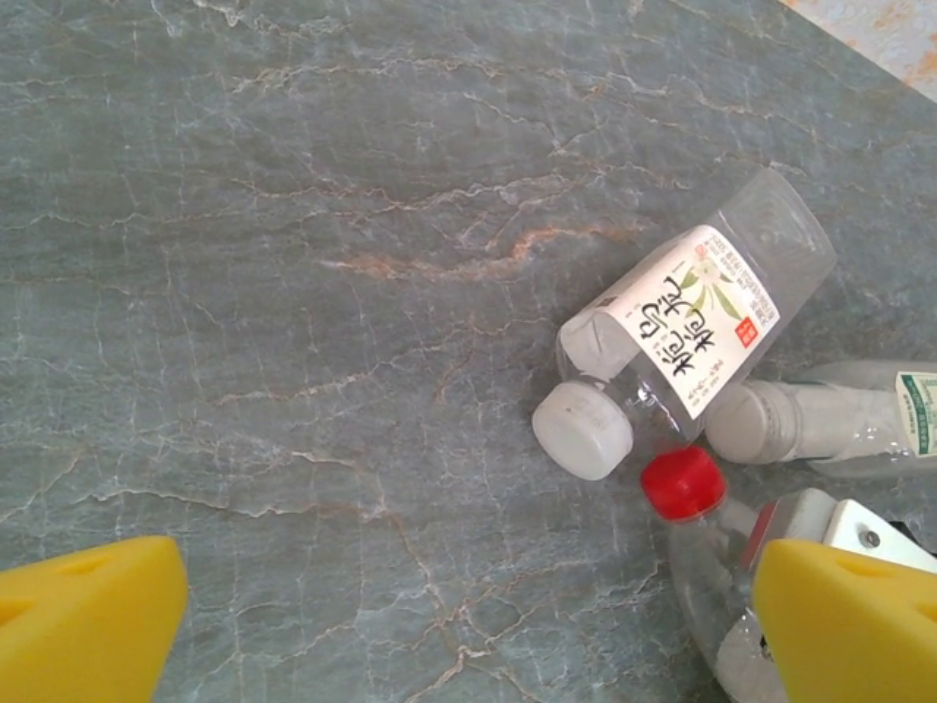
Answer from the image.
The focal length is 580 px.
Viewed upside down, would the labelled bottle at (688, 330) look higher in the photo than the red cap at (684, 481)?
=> no
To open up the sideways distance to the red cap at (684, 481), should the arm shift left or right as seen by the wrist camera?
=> left
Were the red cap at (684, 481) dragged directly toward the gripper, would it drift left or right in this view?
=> left
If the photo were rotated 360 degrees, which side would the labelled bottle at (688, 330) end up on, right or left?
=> right
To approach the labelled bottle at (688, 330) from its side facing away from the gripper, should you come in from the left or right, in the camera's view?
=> right
